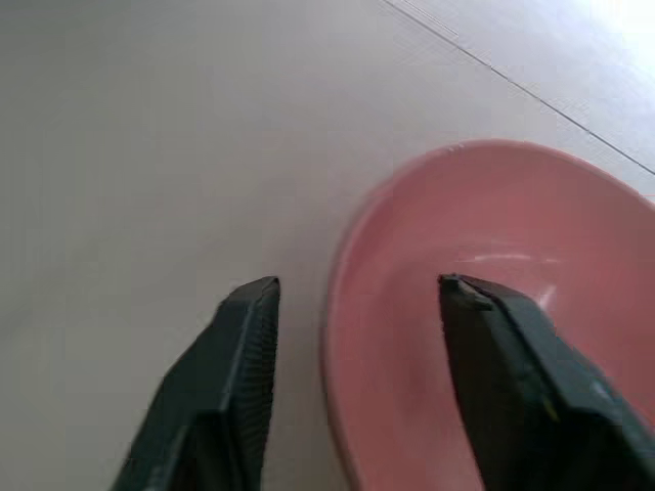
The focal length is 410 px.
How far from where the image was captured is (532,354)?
2.45 inches

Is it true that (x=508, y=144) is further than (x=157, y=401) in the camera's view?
Yes

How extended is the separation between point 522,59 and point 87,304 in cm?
26.7

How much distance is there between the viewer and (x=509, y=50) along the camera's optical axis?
24.7cm

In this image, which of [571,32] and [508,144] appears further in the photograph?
[571,32]

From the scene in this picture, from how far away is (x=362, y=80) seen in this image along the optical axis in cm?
20.1

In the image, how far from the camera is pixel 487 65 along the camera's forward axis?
0.234 meters

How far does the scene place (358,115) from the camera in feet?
0.619

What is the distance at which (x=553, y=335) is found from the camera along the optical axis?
2.59 inches

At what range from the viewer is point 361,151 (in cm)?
17.7

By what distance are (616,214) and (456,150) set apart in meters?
0.067

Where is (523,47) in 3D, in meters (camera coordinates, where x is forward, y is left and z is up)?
(0.252, -0.127, 0.126)

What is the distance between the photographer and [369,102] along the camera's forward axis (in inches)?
7.65

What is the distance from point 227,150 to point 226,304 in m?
0.097

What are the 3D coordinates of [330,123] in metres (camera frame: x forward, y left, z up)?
(0.181, -0.003, 0.055)

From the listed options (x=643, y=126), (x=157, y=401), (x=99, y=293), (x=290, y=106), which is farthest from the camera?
(x=643, y=126)

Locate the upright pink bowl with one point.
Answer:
(399, 276)

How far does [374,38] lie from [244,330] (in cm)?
19.9
